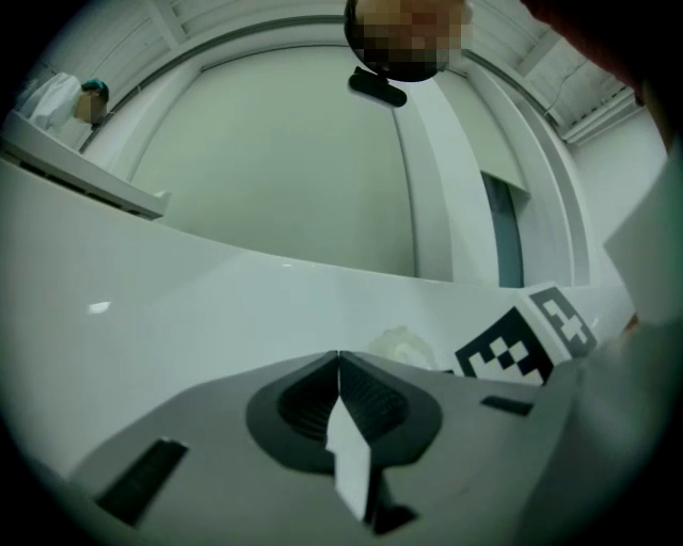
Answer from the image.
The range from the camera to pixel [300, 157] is 0.518 meters.
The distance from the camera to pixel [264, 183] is 0.501 meters.
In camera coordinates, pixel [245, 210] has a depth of 0.491 meters.
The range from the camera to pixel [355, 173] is 0.540 meters.
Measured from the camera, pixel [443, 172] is 0.404 meters away.
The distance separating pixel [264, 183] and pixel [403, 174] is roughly 0.534 meters.
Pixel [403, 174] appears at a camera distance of 0.559 meters.
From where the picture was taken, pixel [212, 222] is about 0.473 meters away.
